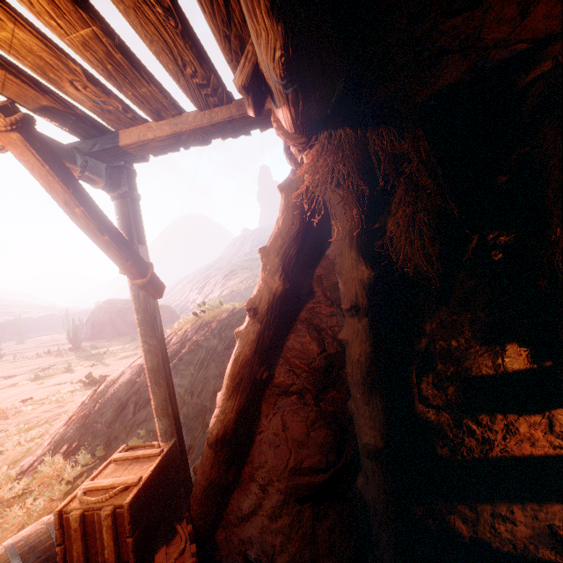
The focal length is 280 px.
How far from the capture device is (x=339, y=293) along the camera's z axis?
290cm

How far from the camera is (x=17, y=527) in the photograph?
4.29m

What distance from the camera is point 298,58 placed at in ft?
4.58

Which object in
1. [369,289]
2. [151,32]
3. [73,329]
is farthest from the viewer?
[73,329]

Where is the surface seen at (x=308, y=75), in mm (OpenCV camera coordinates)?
(148, -1139, 1554)

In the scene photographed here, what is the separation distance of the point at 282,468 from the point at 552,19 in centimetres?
423

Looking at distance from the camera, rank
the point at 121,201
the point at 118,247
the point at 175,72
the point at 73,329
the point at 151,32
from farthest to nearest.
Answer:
the point at 73,329 → the point at 121,201 → the point at 118,247 → the point at 175,72 → the point at 151,32

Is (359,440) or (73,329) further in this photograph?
(73,329)

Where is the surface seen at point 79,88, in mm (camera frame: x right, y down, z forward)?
(-1565, -1496, 2182)

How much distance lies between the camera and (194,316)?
8461 millimetres

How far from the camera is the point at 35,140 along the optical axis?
2.18 metres

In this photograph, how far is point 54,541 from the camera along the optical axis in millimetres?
3184

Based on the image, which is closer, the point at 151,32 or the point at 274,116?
the point at 151,32

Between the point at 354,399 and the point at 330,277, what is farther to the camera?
the point at 330,277

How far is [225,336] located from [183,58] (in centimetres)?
492

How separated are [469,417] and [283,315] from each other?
2.30m

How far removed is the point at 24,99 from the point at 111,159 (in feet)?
2.66

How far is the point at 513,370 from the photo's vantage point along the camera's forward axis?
2.99 meters

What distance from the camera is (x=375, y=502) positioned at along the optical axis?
2693 millimetres

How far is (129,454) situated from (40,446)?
5.37 meters

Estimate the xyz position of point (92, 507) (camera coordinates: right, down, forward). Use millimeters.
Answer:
(-1647, 1969, 2457)

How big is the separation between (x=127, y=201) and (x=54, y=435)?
611cm

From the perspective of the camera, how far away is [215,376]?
543 centimetres
